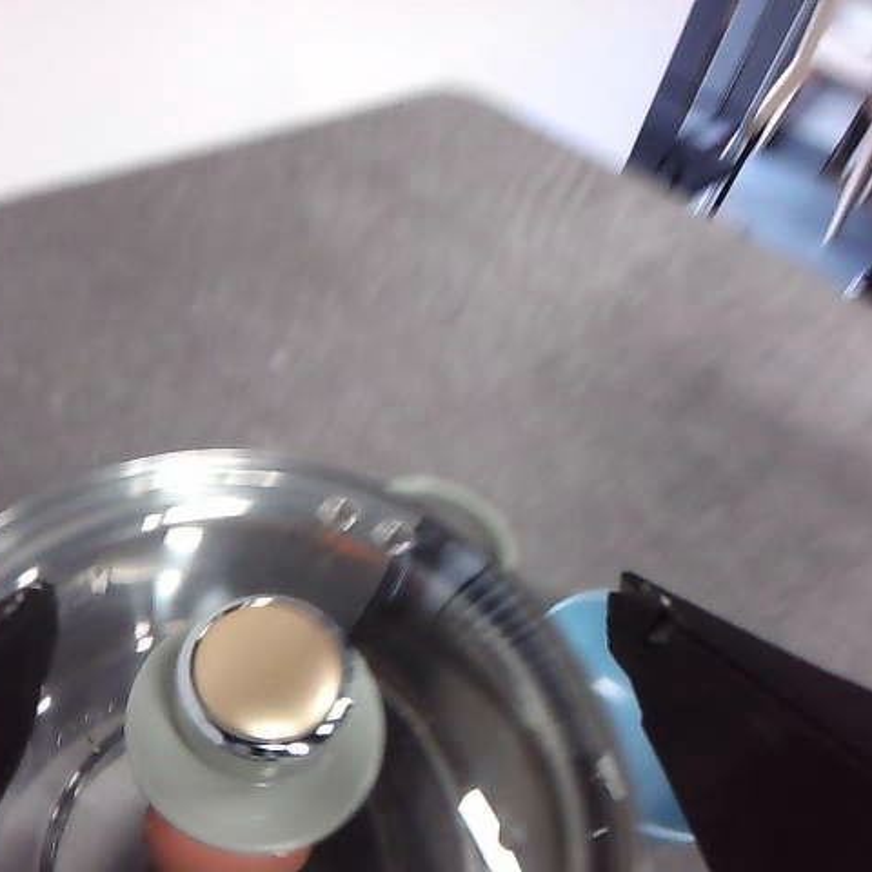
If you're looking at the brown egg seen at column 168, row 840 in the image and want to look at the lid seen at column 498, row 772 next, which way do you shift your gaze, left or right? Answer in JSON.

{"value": "right"}

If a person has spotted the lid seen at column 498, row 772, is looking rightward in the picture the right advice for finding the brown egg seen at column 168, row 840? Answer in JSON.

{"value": "no"}

